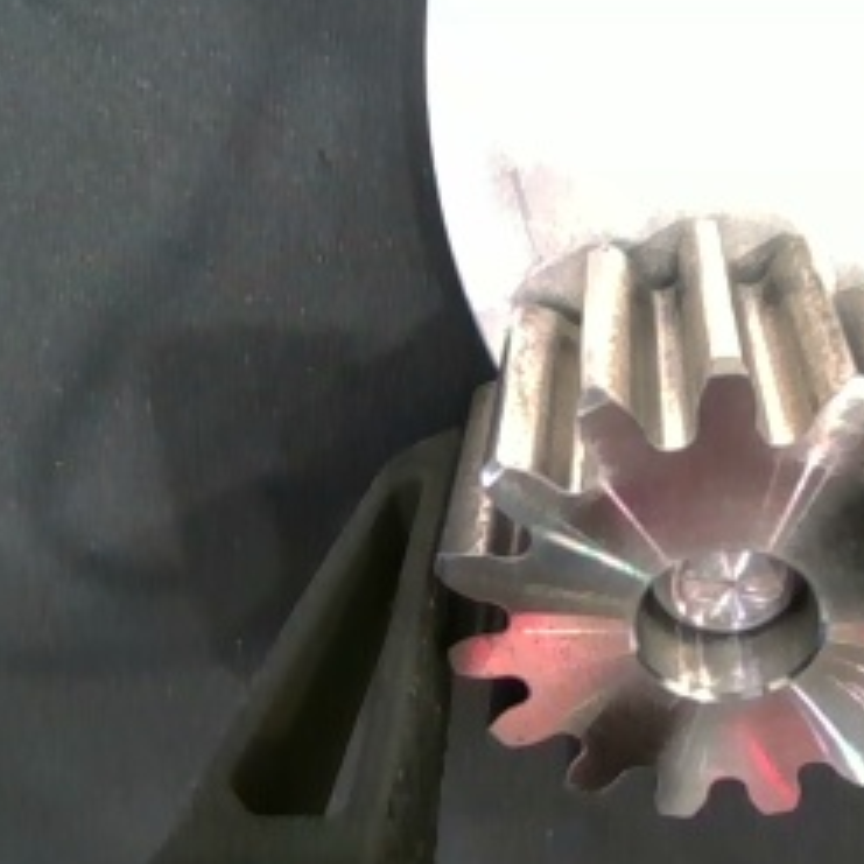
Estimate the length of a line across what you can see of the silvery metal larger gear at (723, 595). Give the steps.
Physical size ≈ 5.7 cm
Edges: (684, 812), (789, 237)
Apparent size = √((789 − 684)² + (812 − 237)²) = 585 px
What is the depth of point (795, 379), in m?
0.096
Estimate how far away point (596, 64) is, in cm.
10.2
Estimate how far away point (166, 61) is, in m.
0.108
